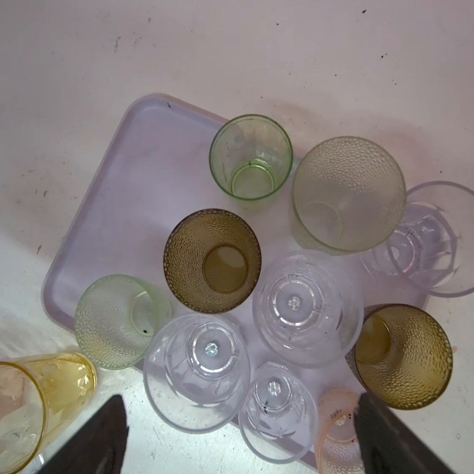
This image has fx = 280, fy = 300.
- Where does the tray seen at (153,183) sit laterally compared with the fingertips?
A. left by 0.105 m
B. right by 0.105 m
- A
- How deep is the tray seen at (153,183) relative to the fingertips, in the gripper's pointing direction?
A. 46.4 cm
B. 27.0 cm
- B
